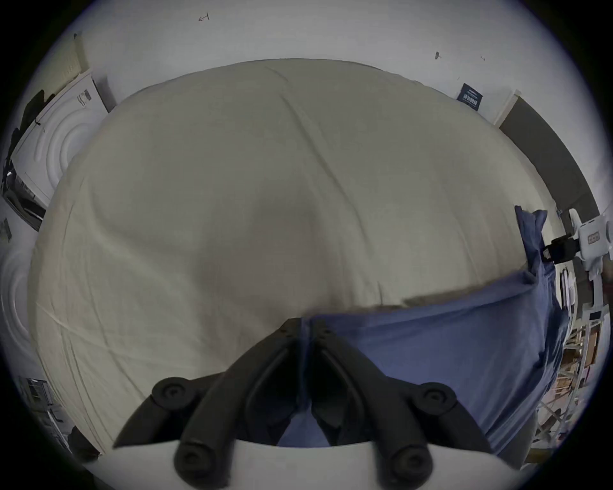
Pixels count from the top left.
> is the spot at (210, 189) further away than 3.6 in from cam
Yes.
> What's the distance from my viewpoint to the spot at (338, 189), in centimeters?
15.1 cm.
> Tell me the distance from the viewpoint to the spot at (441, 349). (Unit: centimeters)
13.7 cm.
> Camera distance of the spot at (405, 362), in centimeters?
13.2 cm.
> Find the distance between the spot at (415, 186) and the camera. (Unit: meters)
0.162 m.
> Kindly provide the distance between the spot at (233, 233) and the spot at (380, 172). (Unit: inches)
5.9 in.
